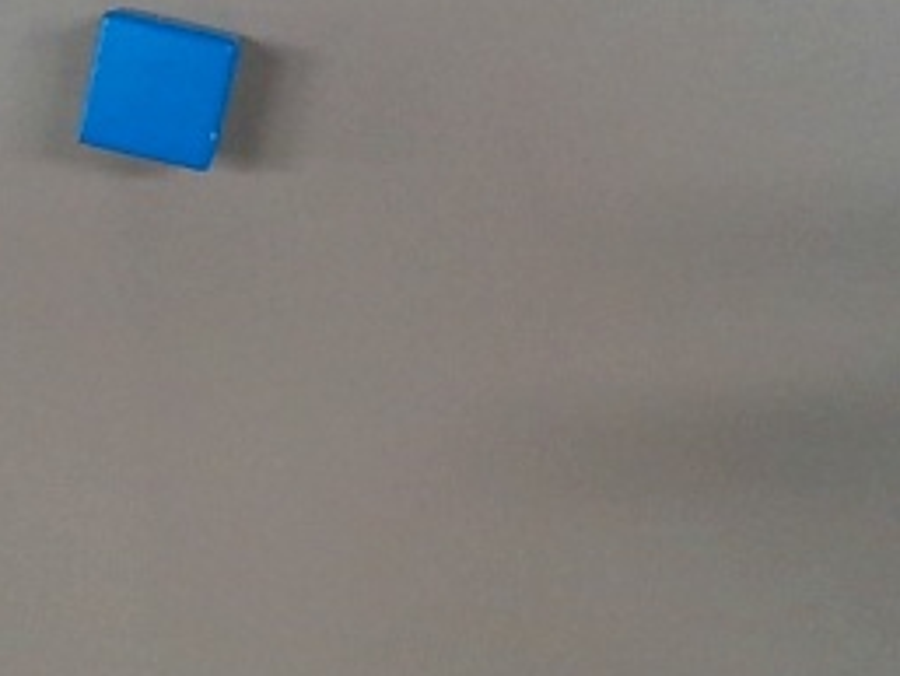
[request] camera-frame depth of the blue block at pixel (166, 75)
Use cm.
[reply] 49.5 centimetres
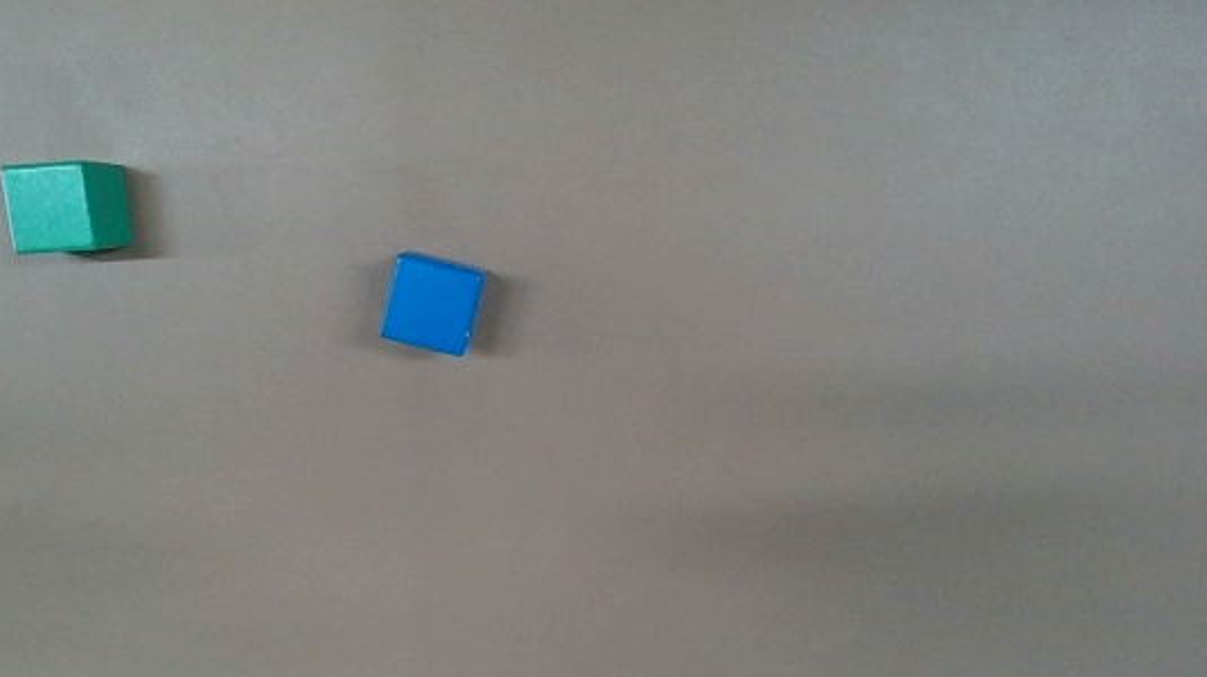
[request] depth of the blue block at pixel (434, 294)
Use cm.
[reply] 49.7 centimetres
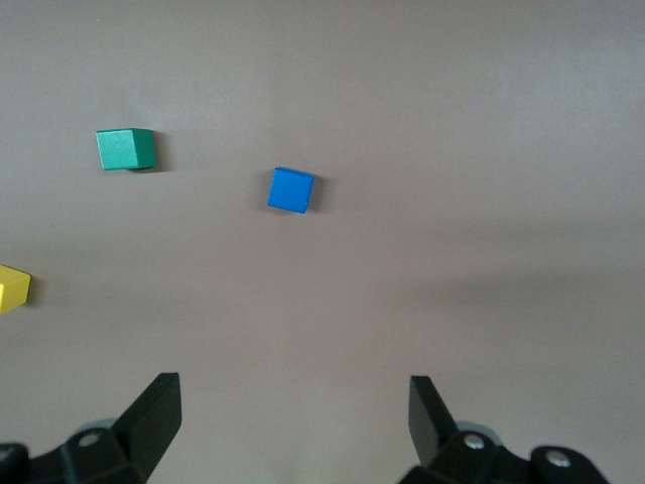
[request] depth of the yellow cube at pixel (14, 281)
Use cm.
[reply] 56.5 centimetres
